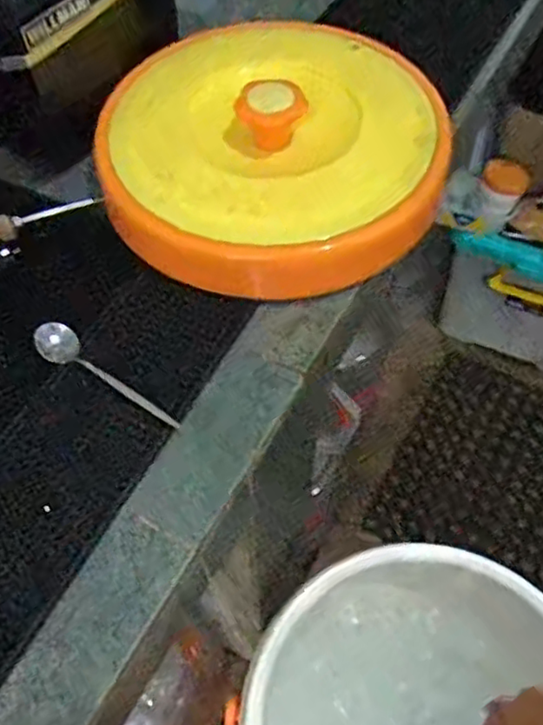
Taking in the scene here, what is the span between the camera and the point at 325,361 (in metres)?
0.51

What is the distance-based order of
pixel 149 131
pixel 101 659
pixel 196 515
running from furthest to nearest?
pixel 149 131 → pixel 196 515 → pixel 101 659

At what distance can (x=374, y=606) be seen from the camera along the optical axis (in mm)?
674

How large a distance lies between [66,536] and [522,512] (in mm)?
384

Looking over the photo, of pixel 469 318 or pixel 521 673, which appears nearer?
pixel 521 673

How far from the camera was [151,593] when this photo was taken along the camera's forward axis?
41.3 centimetres

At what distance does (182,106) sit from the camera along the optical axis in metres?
0.59

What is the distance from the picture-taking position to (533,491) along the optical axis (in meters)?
0.59

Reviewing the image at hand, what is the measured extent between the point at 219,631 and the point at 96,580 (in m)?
0.58

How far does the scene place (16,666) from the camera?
39.0 cm

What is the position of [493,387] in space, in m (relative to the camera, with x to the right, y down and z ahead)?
(0.551, 0.062, 1.650)

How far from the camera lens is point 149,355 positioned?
502 millimetres

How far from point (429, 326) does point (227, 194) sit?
47.49 inches

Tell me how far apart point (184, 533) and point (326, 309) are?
0.20 metres

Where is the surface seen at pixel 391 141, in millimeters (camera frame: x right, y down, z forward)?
(103, -189, 575)

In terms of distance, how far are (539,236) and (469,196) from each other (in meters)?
0.16

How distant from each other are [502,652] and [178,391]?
41.5cm

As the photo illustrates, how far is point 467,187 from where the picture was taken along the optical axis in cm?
133.7

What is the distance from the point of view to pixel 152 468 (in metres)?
0.45

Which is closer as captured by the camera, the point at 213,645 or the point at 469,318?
the point at 213,645

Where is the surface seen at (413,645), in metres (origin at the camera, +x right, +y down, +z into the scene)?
(0.142, 0.284, 0.659)

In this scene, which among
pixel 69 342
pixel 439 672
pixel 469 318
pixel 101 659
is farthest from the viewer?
pixel 469 318
